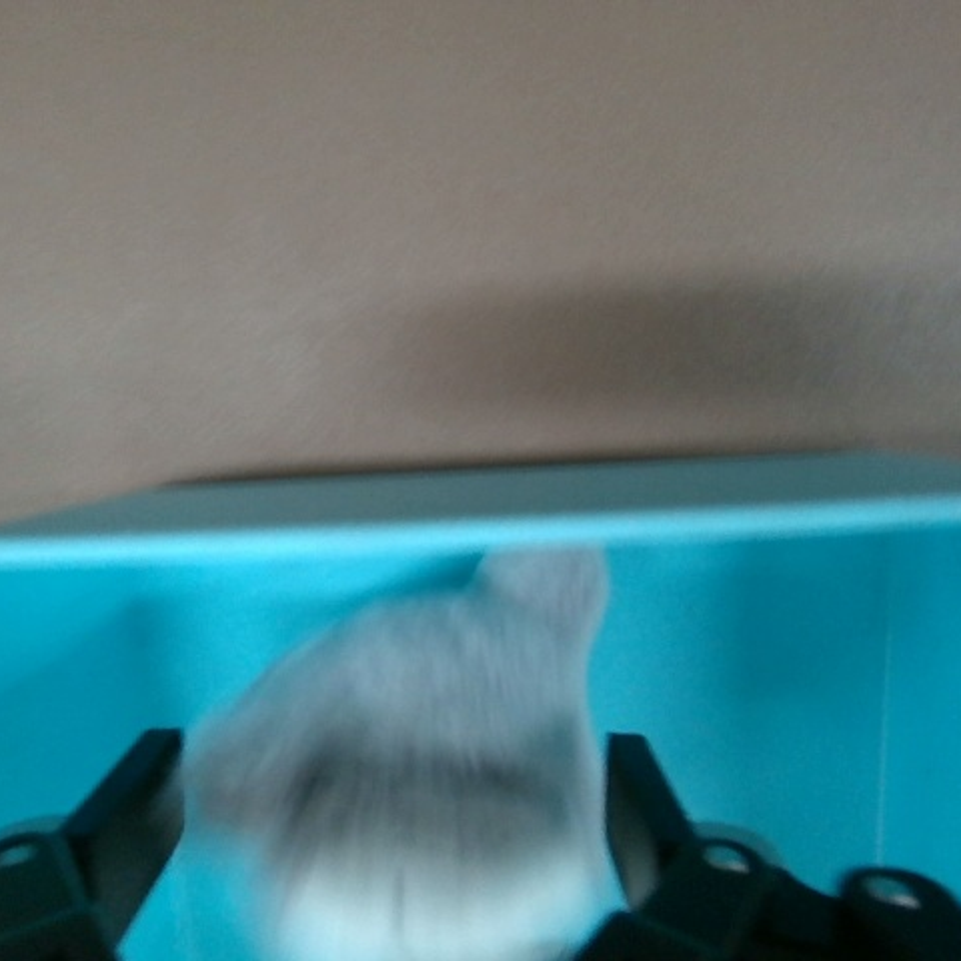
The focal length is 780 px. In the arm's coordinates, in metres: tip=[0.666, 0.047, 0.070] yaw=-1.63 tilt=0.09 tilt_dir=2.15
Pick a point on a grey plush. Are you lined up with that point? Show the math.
Grey plush: at (409, 771)
Spot straight below the gripper: (394, 782)
Offset right in the image ≈ 0.004 m
Offset up in the image ≈ 0.005 m
Image right, in the arm's axes = (cos(yaw), sin(yaw)) = (cos(-1.63), sin(-1.63)) = (-0.059, -0.998)
Image up, in the arm's axes = (-sin(yaw), cos(yaw)) = (0.998, -0.059)
Move = offset right × image right + offset up × image up = 0.004 × (-0.059, -0.998) + 0.005 × (0.998, -0.059) = (0.005, -0.004) m
New position = tip + move = (0.666, 0.047) + (0.005, -0.004) = (0.671, 0.043) m
Length of the move = √(0.005² + (-0.004)²) = 0.006 m
Lined up (within 0.02 m)? 0.006 < 0.02, so yes
